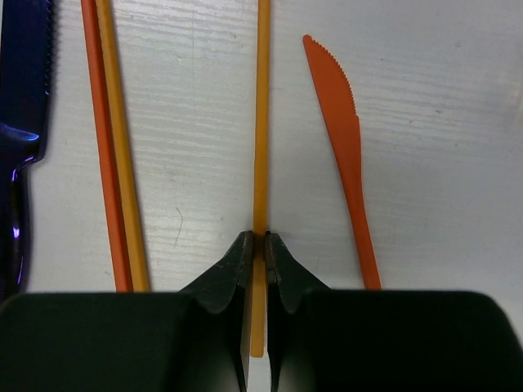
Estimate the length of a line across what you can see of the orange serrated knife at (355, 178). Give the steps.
True size ≈ 9.6 cm
Endpoints: (322, 46), (375, 256)
Apparent size = sqrt((375 - 322)^2 + (256 - 46)^2) = 217 px
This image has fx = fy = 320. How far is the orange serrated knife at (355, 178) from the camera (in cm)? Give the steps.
Distance = focal length * true size / apparent size = 320 * 9.6 / 217 = 14.2 cm
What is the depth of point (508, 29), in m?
0.12
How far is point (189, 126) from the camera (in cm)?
13.7
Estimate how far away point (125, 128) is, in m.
0.14
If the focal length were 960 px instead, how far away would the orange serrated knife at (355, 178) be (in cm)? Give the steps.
Distance = focal length * true size / apparent size = 960 * 9.6 / 217 = 42.5 cm
